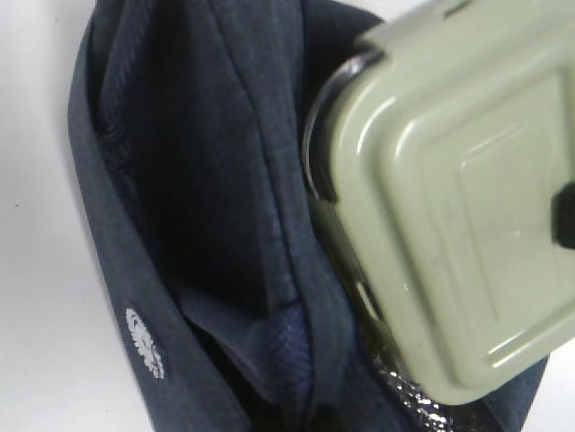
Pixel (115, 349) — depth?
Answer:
280 mm.
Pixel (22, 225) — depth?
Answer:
278 mm.
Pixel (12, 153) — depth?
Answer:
285 mm.
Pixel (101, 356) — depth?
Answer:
277 mm.
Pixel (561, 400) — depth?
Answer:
386 mm.
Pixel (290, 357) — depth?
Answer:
128 mm.
